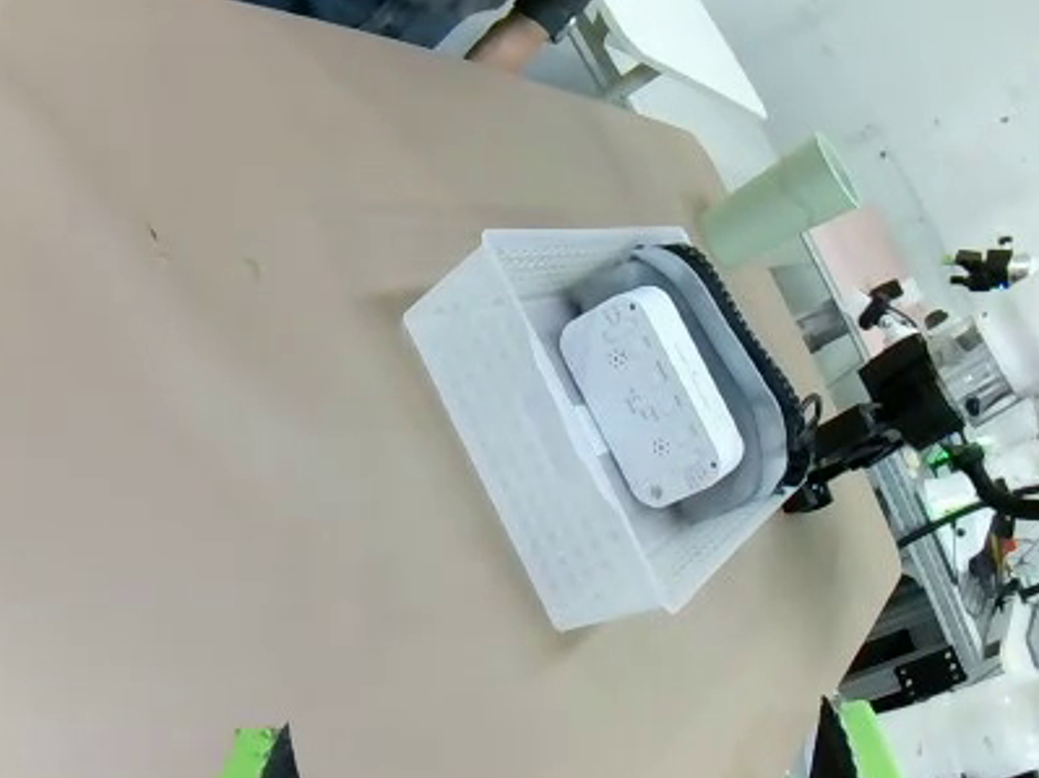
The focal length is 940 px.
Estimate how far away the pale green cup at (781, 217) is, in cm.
97.7
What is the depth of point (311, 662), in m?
0.373
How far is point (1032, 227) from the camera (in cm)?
245.6
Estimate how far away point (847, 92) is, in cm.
263.7
